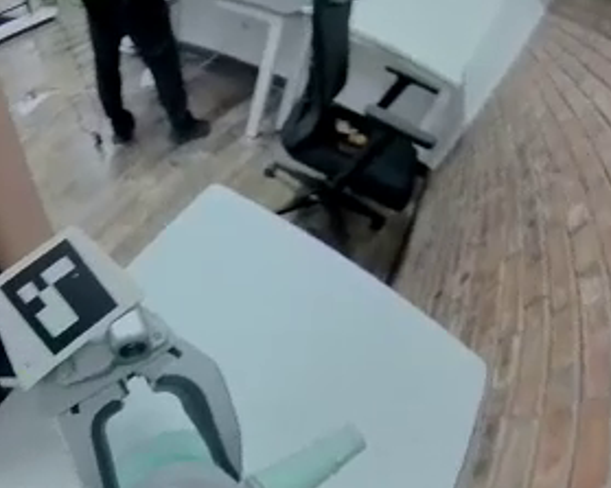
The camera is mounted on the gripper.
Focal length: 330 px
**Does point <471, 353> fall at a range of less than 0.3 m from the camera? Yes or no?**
No.

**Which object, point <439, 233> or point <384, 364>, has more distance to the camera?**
Point <439, 233>.

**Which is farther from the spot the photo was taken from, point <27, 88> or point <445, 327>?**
Point <27, 88>.

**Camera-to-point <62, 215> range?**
1.35 m.

